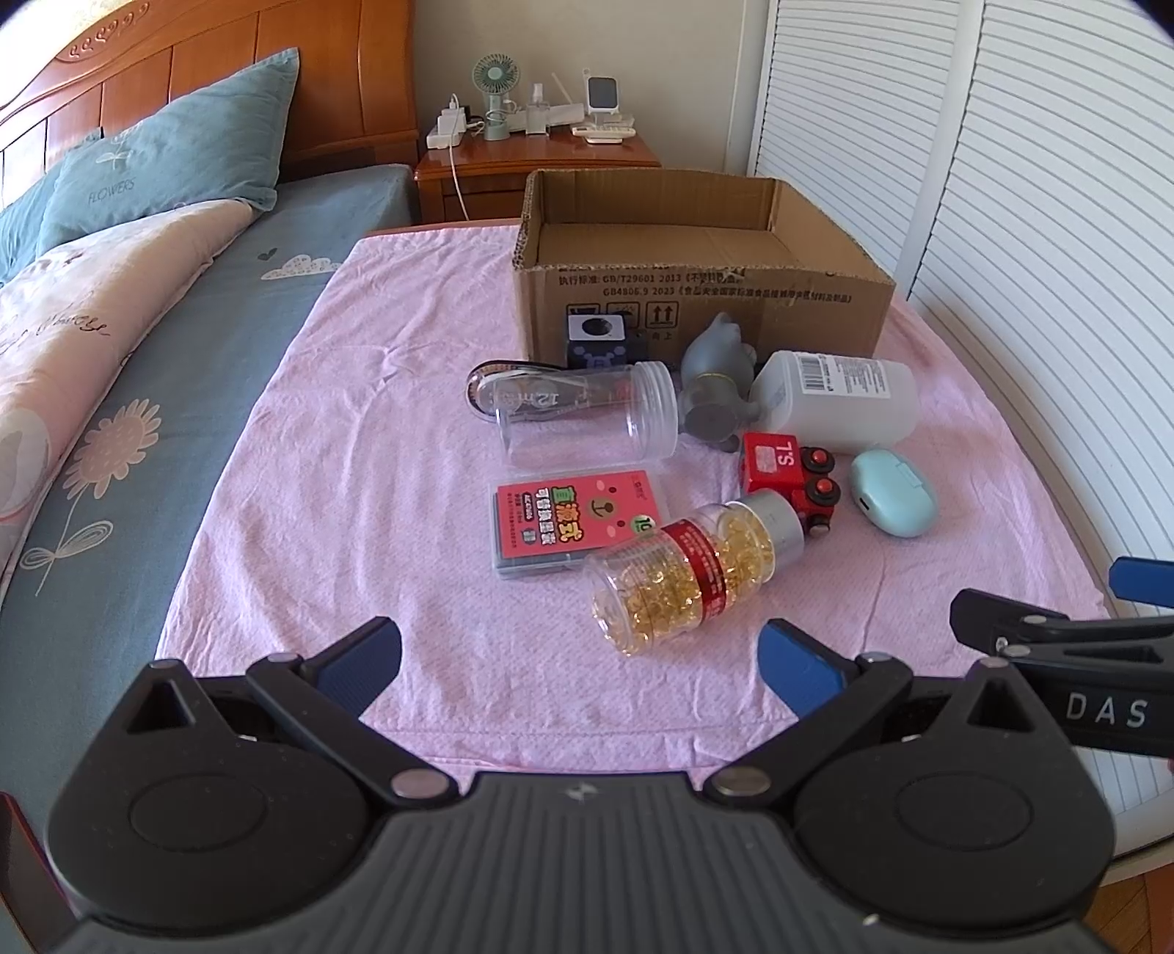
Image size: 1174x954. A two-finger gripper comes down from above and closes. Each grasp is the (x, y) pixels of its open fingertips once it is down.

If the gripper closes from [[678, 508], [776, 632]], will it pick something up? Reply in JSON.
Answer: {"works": true}

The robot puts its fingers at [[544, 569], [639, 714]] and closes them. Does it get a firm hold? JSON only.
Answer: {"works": false, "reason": "slips"}

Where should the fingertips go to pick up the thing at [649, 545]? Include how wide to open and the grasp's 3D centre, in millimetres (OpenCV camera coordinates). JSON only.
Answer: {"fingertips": [[646, 514], [718, 677]], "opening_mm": 86, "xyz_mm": [43, 41, 229]}

